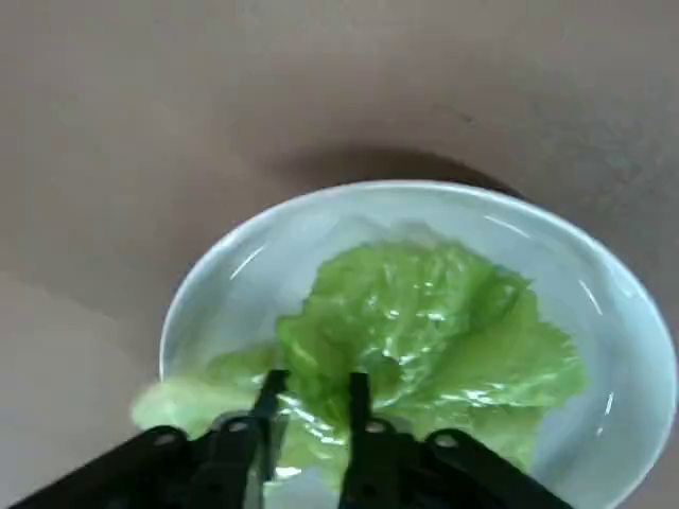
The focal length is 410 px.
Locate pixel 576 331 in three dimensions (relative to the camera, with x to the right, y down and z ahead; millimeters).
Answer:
(79, 24, 137)

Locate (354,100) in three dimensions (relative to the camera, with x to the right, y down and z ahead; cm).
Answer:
(0.4, -4.9, 12.5)

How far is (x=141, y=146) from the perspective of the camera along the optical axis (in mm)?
140

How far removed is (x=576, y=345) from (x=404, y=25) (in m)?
0.117

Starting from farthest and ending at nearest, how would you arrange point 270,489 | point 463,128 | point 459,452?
point 270,489 > point 463,128 > point 459,452

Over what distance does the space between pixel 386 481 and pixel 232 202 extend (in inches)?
4.04

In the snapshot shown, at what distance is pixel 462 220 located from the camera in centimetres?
12.7

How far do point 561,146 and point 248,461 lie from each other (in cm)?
12.2

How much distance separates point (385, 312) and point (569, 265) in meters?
0.058

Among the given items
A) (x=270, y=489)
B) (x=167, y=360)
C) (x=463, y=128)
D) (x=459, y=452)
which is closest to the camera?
(x=459, y=452)

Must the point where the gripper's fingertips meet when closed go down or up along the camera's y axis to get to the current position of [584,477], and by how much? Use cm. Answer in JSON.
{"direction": "down", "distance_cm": 3.6}

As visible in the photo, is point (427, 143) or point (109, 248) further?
point (109, 248)

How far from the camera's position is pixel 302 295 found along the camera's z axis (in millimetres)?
150

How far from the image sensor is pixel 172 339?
149mm

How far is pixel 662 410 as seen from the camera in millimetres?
136

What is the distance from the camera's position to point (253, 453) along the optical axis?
0.097m

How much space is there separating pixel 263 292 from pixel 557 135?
10.8 centimetres

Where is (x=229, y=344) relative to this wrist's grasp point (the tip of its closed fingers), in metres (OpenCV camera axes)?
(-0.035, -0.018, 0.002)

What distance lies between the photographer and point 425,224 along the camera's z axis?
0.423 feet

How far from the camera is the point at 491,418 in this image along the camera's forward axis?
0.134 metres

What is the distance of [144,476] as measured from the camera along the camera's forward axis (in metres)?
0.093

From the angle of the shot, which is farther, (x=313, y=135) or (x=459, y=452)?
(x=313, y=135)

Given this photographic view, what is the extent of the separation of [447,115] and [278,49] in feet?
0.177

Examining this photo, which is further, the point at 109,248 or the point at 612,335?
the point at 109,248

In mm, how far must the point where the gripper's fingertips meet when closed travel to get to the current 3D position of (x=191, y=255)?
72

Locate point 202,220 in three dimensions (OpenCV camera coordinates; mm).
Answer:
(-51, -15, 150)

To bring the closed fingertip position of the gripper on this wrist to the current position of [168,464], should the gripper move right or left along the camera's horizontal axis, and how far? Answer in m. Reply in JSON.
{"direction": "left", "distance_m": 0.033}
